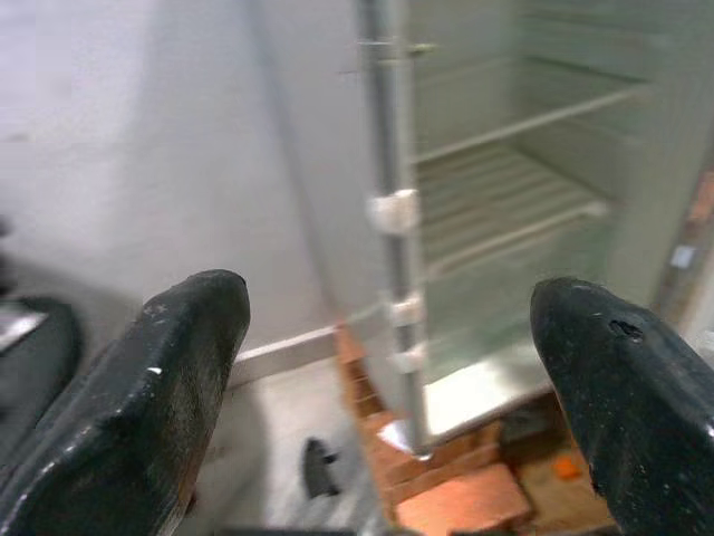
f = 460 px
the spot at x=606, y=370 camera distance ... 72 mm
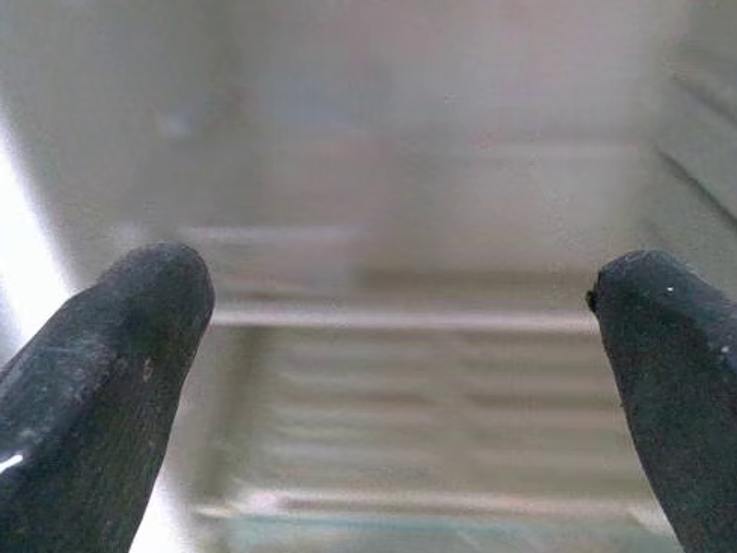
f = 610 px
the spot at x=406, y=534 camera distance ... 418 mm
